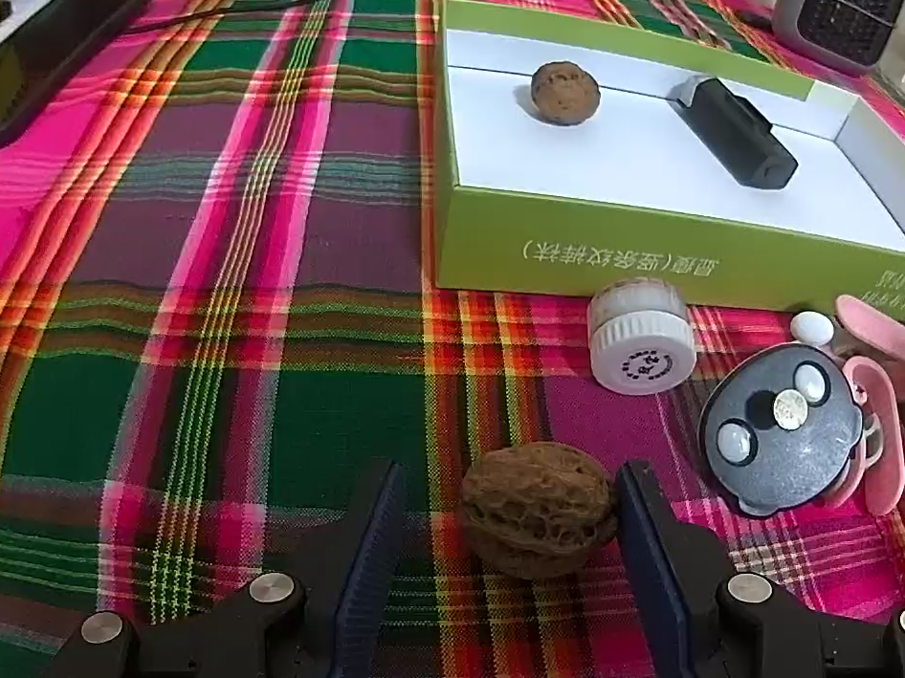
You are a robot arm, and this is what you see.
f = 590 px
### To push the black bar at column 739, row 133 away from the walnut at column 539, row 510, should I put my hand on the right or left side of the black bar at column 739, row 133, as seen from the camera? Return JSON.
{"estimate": "left"}

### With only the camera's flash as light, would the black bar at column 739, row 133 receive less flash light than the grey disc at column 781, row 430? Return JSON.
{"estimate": "yes"}

